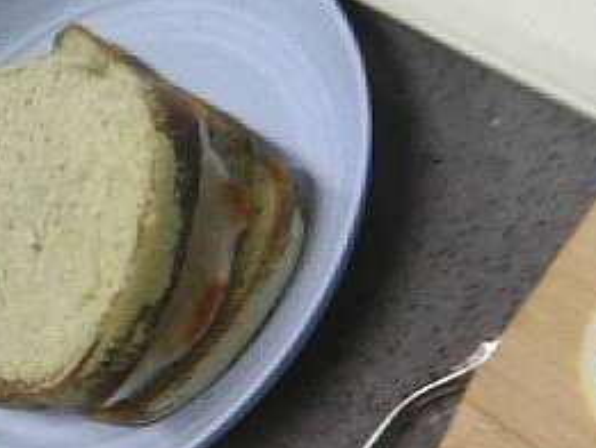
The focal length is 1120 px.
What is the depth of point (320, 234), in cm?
35.4
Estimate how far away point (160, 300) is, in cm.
31.6
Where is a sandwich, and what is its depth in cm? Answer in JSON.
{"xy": [78, 245], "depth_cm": 32.3}
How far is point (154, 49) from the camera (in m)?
0.43
